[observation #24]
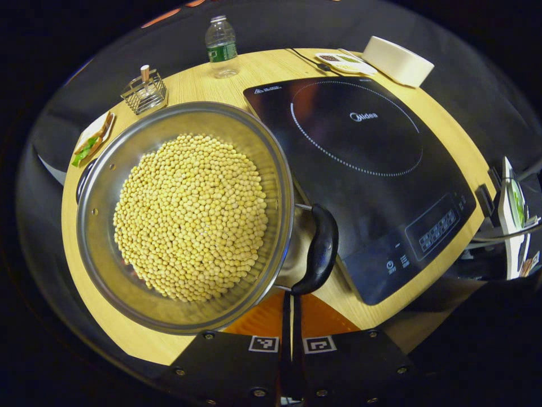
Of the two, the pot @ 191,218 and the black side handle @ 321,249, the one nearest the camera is the black side handle.
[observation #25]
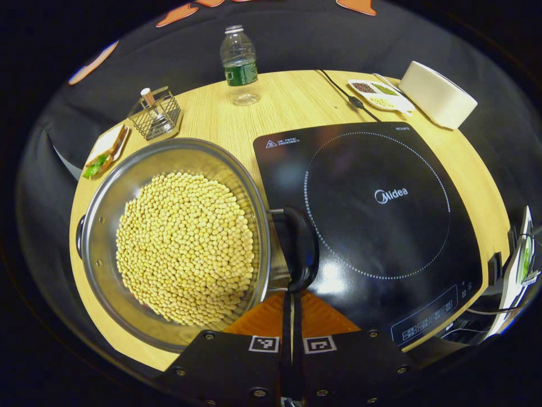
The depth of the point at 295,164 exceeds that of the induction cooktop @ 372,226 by 4 cm.
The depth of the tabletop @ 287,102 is 32 cm.
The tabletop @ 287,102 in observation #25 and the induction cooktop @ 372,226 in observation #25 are 32 cm apart.
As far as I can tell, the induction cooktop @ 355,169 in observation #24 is 16 cm from the camera.
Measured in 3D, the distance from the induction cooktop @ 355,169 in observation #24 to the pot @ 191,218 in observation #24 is 19 cm.
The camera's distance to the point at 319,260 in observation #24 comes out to 12 cm.
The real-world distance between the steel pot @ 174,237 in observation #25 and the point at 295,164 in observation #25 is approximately 18 cm.
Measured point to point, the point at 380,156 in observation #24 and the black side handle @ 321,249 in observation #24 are 13 cm apart.
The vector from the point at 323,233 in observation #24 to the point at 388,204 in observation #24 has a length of 8 cm.
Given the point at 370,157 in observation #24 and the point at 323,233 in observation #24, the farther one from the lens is the point at 370,157 in observation #24.
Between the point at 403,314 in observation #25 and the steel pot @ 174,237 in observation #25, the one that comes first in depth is the point at 403,314 in observation #25.
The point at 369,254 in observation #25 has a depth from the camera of 14 cm.
